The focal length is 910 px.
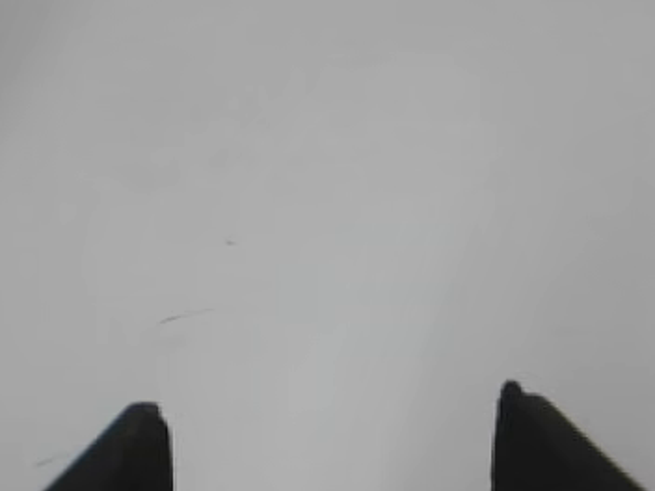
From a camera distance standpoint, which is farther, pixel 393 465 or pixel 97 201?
pixel 97 201

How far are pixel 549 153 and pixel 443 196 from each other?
0.187 ft

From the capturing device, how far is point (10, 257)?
1.351 ft

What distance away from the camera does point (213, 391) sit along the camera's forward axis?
367 mm

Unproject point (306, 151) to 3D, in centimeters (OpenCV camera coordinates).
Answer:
(-1.0, -4.5, 44.1)

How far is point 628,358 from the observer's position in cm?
36.5

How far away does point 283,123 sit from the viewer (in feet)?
1.49

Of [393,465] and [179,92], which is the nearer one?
[393,465]

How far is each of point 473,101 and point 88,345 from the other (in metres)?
0.22

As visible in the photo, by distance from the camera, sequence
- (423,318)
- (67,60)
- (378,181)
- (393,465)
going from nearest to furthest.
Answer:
(393,465) < (423,318) < (378,181) < (67,60)

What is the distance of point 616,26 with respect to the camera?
48.2 centimetres

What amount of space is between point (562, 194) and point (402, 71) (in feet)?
0.36

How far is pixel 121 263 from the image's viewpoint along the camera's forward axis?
1.335 feet

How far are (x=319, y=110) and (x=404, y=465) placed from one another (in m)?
0.19

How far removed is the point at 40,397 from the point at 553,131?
10.34 inches

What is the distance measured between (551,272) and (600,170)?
65 mm

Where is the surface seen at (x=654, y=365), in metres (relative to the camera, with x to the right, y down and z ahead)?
(0.130, 0.048, 0.363)

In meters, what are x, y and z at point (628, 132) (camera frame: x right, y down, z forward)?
(0.144, -0.054, 0.437)

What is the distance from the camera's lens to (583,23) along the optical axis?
48.5 cm

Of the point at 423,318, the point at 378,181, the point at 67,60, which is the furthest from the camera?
the point at 67,60

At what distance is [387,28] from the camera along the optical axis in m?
0.49

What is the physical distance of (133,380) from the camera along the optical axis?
14.64 inches

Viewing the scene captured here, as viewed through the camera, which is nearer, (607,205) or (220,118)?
(607,205)
